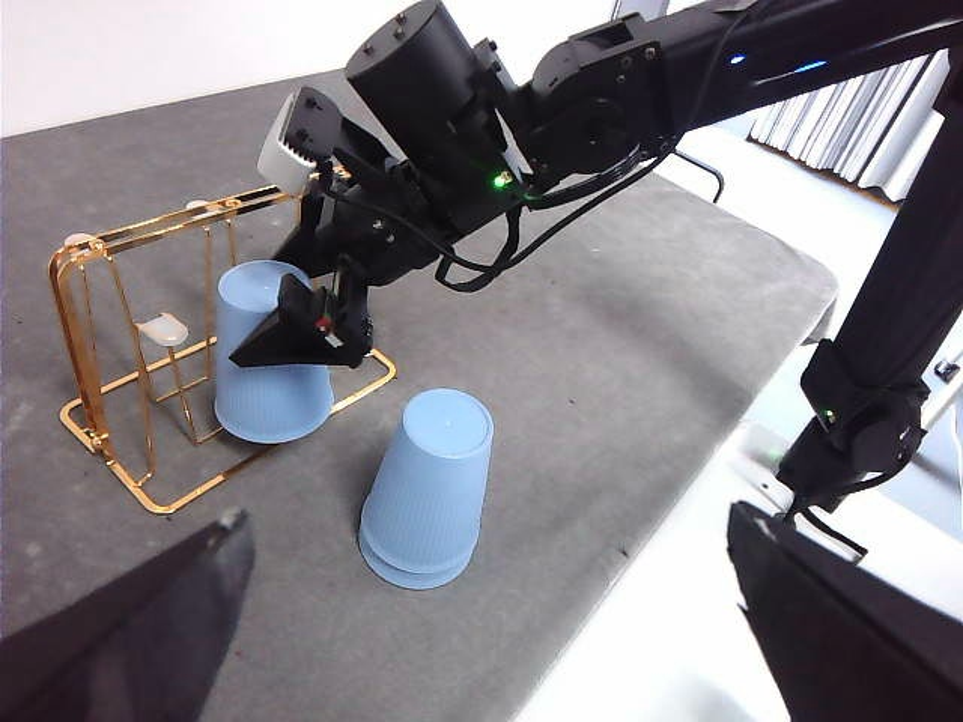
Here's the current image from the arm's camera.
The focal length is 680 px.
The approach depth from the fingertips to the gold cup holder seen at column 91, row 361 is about 30 cm.
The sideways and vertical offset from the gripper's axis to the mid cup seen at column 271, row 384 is 15 cm left and 10 cm down.
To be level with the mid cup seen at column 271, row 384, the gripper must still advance 32 cm.
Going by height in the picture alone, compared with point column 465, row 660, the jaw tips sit higher.
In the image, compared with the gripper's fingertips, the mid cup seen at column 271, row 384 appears higher.
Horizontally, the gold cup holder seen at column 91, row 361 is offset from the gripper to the left.
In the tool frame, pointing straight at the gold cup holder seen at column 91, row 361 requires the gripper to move down.
